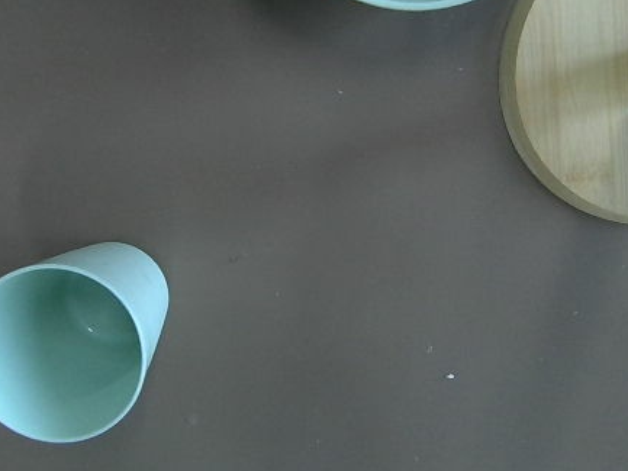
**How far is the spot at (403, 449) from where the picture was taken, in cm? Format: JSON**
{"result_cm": 37.0}

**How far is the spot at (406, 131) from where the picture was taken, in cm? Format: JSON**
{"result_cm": 33.2}

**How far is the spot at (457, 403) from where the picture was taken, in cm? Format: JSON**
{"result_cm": 36.3}

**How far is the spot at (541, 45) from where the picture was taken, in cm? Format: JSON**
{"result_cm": 31.1}

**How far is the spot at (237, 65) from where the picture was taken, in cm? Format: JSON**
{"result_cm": 32.7}

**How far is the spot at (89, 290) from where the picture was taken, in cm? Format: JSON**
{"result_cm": 35.5}

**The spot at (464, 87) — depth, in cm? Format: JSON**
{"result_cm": 32.7}

